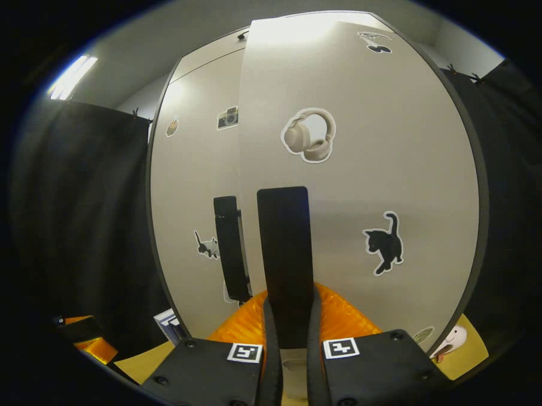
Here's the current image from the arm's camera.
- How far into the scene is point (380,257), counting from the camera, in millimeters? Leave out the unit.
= 134
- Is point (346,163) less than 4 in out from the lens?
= No
